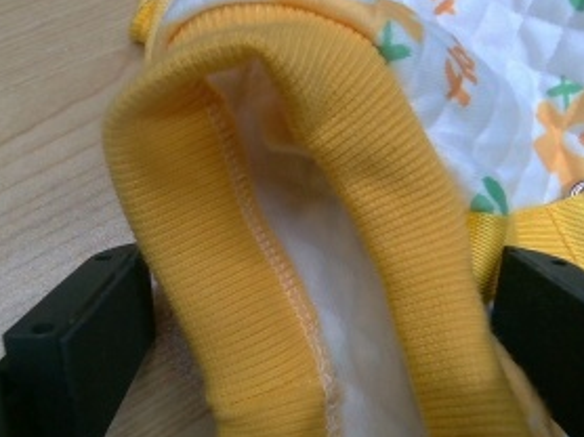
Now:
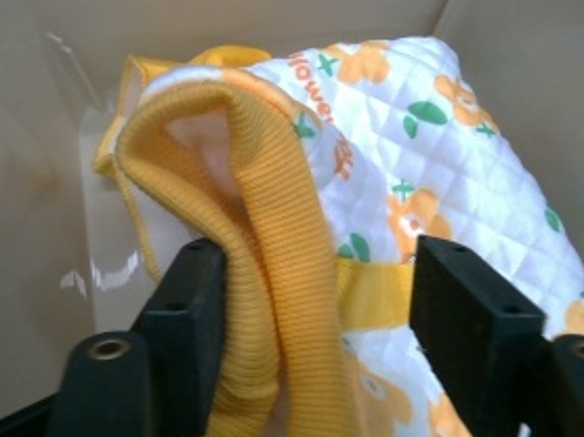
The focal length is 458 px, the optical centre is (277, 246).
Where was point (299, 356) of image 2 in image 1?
moved
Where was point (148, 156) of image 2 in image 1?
moved
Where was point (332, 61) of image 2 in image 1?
out of view
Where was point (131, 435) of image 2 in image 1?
on the gripper
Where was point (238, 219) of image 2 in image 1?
moved
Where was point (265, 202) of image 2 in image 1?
moved
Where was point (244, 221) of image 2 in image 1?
moved
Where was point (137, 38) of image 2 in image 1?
out of view
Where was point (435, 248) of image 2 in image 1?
on the gripper
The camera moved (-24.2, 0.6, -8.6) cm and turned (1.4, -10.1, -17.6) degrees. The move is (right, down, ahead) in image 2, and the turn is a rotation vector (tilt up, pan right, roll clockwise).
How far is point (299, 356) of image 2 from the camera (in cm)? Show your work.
Match in image 1: it moved, so can't triangulate
Estimated depth ~ 9.3 cm
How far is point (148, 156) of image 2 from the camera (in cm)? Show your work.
Match in image 1: it moved, so can't triangulate
Estimated depth ~ 10.2 cm
